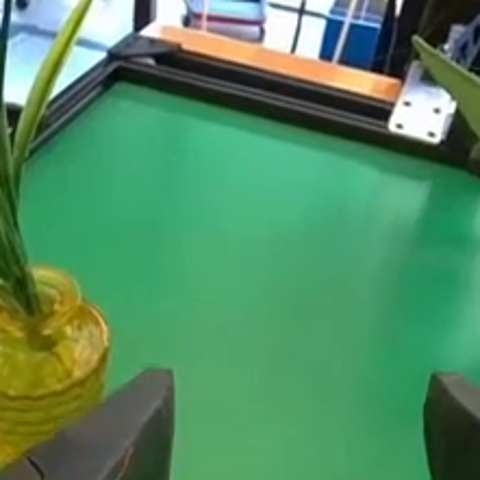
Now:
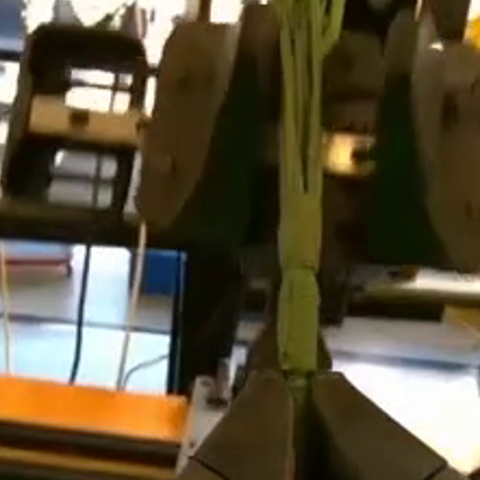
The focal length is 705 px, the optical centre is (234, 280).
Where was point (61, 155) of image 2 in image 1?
moved
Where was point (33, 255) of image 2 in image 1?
[230, 13]
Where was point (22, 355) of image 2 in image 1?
hidden
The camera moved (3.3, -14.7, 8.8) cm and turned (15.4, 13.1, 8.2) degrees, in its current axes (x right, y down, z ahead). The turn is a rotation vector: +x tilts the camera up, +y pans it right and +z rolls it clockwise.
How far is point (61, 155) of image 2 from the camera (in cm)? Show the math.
Same point in image 1: it moved, so can't triangulate
Estimated depth ~ 20.4 cm
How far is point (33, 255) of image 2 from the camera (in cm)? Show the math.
Same point in image 1: (230, 13)
Lens distortion: small
Corrected for the turn = (230, 13) rotated by (-15.4, -13.1, -8.2) degrees = (47, 224)
Parallax in y = 224 - 255 = -31 px
Pixels from centre = 224 - 280 = -56 px
Depth = (focal length * move down - pixels from centre * move ahead) / parallax = (705 * (-14.7) - (-56) * 8.8) / (-31) = (-10363.5 - (-492.8)) / (-31) = -9870.7 / (-31) = 318.4 cm
